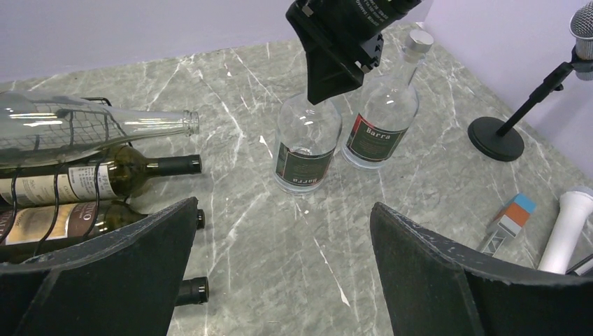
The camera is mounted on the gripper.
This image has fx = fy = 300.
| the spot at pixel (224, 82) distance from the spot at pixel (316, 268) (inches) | 16.6 |
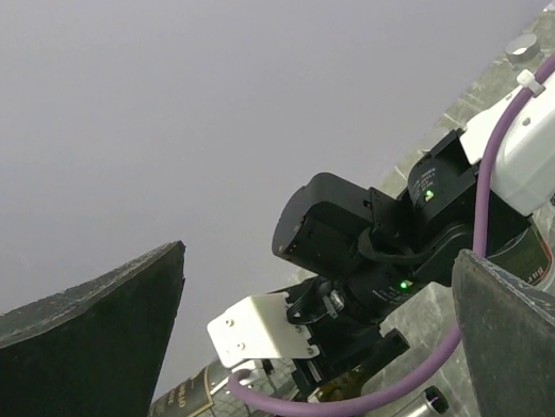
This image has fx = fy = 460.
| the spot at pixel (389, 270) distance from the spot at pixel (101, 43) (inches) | 21.2 |
